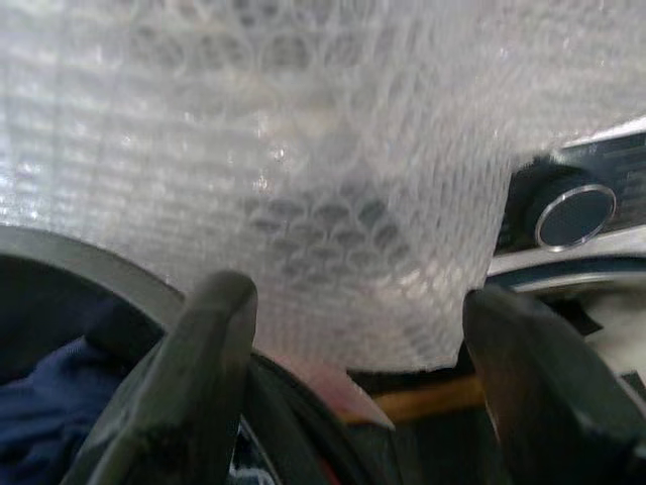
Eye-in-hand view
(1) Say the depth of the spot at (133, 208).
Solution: 0.116 meters.
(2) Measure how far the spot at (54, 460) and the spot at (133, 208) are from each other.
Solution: 0.127 meters.
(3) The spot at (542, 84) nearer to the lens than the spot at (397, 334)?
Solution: Yes.
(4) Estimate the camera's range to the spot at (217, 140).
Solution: 0.099 meters.
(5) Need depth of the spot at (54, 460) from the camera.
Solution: 0.170 meters.
